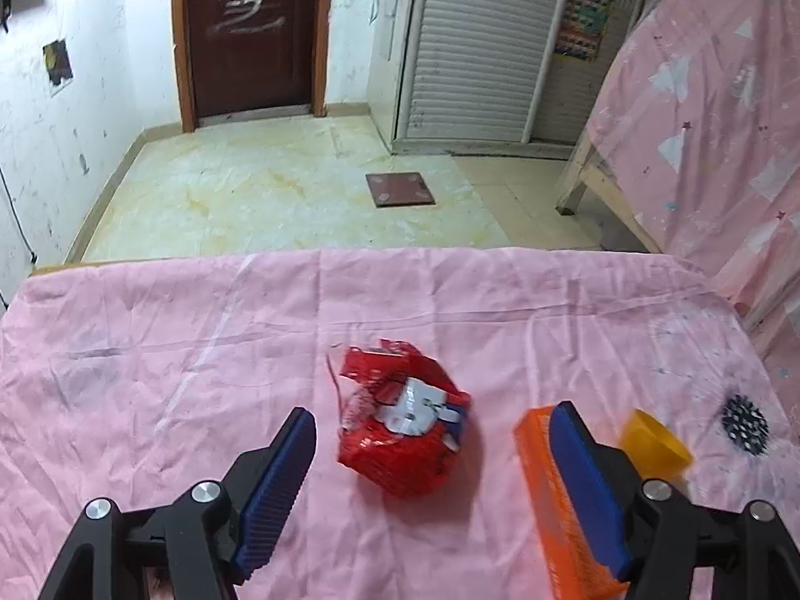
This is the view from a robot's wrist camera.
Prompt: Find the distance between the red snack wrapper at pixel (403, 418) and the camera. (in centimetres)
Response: 15.0

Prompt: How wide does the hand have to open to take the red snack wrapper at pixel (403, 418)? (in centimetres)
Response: 5.1

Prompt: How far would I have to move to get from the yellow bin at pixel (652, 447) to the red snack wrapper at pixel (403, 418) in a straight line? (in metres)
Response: 0.112

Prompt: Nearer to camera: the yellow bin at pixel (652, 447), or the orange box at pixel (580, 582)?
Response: orange box

